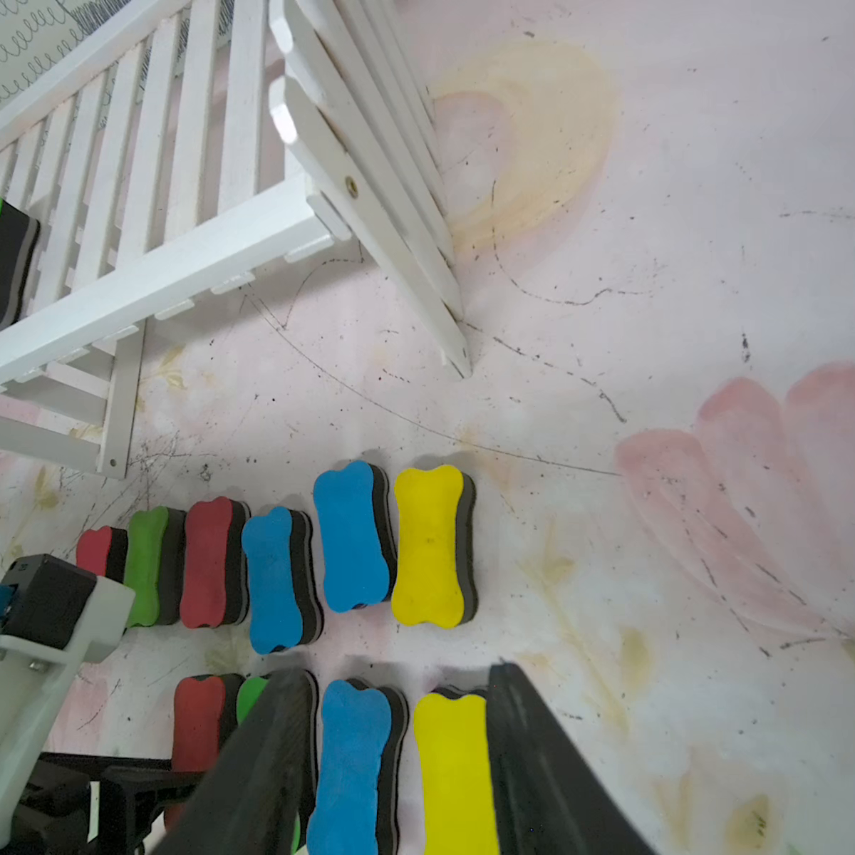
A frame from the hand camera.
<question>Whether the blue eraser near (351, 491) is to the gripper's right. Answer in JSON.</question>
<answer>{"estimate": false}</answer>
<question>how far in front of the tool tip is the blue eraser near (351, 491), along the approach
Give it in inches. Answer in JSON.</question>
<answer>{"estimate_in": 6.1}</answer>
